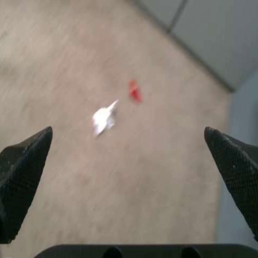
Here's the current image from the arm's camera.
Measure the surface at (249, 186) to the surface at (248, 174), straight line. 0.4 centimeters
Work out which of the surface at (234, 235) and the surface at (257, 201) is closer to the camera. the surface at (257, 201)
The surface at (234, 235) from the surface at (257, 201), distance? 36.7 centimeters
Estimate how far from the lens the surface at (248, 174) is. 8.8 centimeters
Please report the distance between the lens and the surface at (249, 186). 8.7 centimeters
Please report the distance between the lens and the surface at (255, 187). 8.5 centimeters
